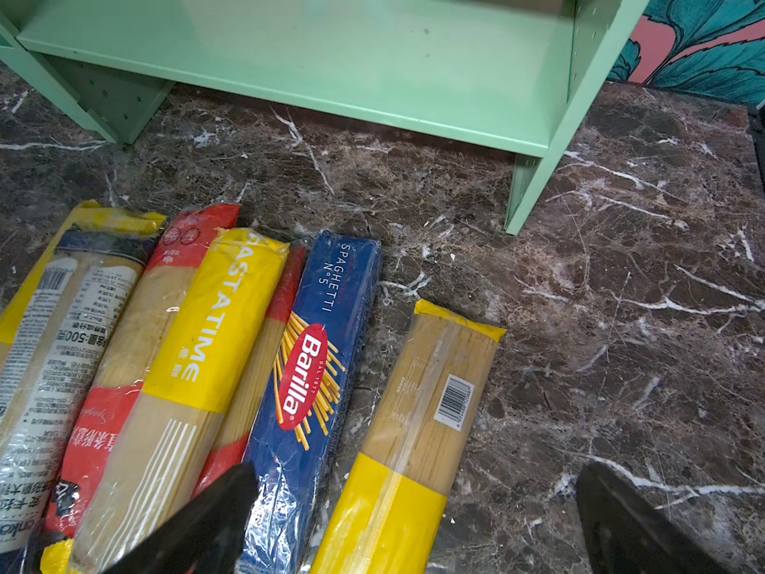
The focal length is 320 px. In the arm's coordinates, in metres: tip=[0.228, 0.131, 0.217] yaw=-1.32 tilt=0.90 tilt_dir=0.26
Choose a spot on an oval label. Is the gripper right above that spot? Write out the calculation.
Oval label: at (302, 375)
Spot straight below the gripper: (414, 464)
Error right in the picture ≈ -0.093 m
Error up in the picture ≈ 0.063 m
Picture right, in the arm's axes = (cos(yaw), sin(yaw)) = (cos(-1.32), sin(-1.32)) = (0.248, -0.969)
Picture up, in the arm's axes = (-sin(yaw), cos(yaw)) = (0.969, 0.248)
Move = error right × picture right + error up × picture up = -0.093 × (0.248, -0.969) + 0.063 × (0.969, 0.248) = (0.038, 0.106) m
New position = tip + move = (0.228, 0.131) + (0.038, 0.106) = (0.266, 0.237) m
Distance to move = √(0.038² + 0.106²) = 0.113 m
Lined up (within 0.02 m)? 0.113 ≥ 0.02, so no
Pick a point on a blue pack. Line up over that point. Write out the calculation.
Blue pack: at (296, 431)
Spot straight below the gripper: (414, 464)
Error right in the picture ≈ -0.093 m
Error up in the picture ≈ 0.023 m
Picture right, in the arm's axes = (cos(yaw), sin(yaw)) = (cos(-1.32), sin(-1.32)) = (0.248, -0.969)
Picture up, in the arm's axes = (-sin(yaw), cos(yaw)) = (0.969, 0.248)
Move = error right × picture right + error up × picture up = -0.093 × (0.248, -0.969) + 0.023 × (0.969, 0.248) = (-0.001, 0.096) m
New position = tip + move = (0.228, 0.131) + (-0.001, 0.096) = (0.227, 0.227) m
Distance to move = √((-0.001)² + 0.096²) = 0.096 m
Lined up before moving (within 0.02 m)? 0.096 ≥ 0.02, so no
